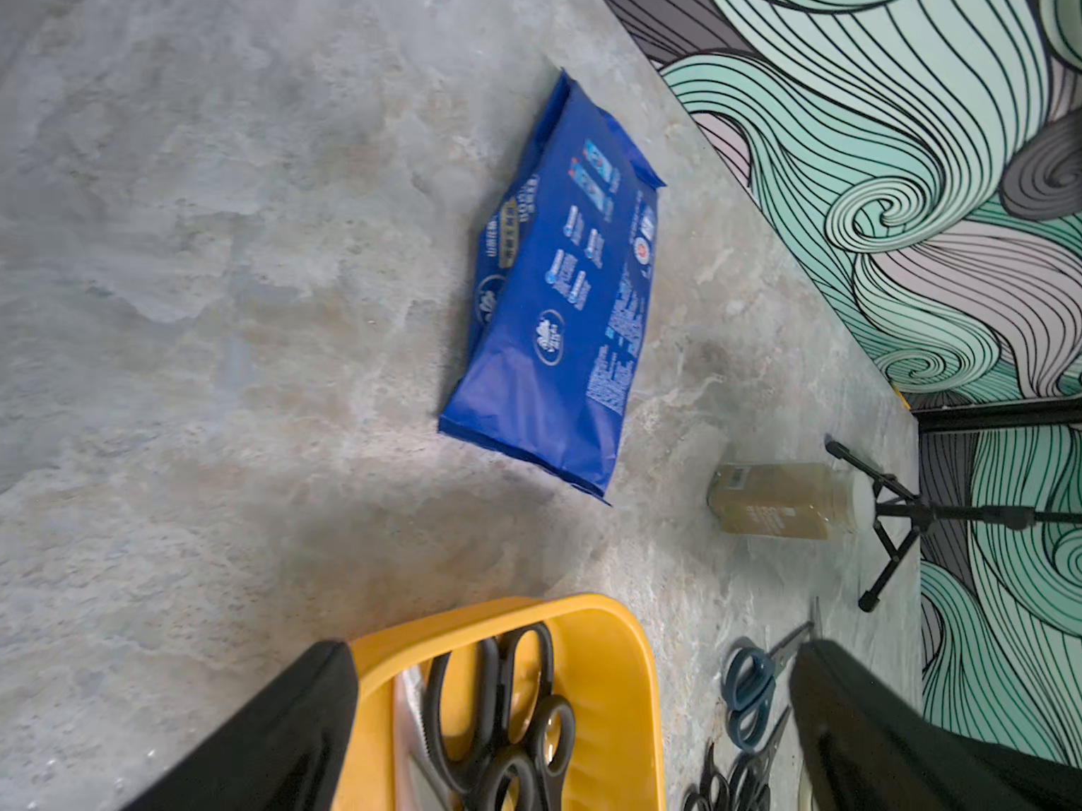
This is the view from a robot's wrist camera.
- the blue wipes pack actual length: 21 cm
